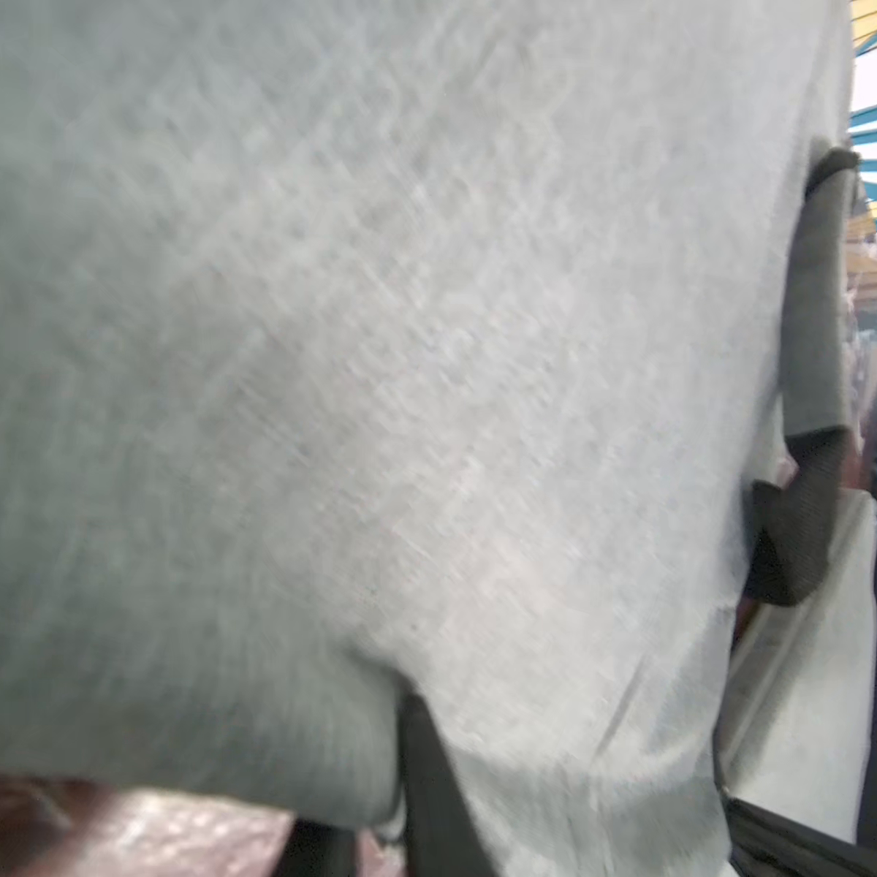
Need the left-right offset of the grey fabric at (230, 342) wrt the fingertips. Roughly is fine.
Maybe 2 centimeters left.

